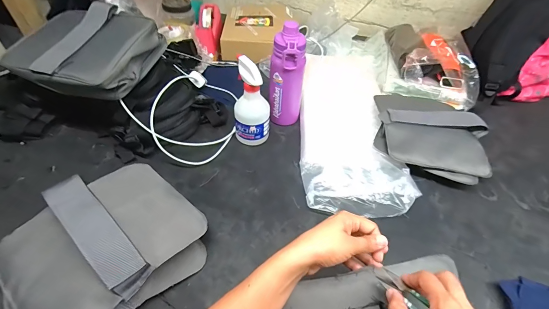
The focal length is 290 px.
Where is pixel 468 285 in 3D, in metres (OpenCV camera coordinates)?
(0.323, 0.219, 0.479)

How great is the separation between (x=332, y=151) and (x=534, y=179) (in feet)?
1.48

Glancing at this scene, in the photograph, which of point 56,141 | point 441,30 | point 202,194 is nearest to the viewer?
point 202,194

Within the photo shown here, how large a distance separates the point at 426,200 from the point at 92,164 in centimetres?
69.7

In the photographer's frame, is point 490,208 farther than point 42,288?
Yes

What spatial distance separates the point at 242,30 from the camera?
921 mm

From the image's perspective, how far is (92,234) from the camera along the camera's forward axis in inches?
15.44

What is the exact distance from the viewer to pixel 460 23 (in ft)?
3.23

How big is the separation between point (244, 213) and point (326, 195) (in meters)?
0.17

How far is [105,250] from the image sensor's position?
15.20 inches

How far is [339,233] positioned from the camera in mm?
335

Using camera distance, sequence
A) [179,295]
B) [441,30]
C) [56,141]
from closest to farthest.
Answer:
1. [179,295]
2. [56,141]
3. [441,30]

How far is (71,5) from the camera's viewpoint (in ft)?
2.76

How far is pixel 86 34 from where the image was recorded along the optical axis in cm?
61.7

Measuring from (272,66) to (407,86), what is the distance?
0.39 meters

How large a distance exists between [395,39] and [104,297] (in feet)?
3.20

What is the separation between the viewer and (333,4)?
1066 millimetres

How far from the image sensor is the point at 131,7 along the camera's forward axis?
0.81 metres

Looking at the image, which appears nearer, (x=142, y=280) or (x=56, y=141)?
(x=142, y=280)

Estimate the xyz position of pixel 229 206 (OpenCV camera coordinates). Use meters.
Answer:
(-0.087, 0.101, 0.559)

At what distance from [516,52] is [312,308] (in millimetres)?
853

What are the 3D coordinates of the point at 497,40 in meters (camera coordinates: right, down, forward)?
(0.598, -0.305, 0.771)
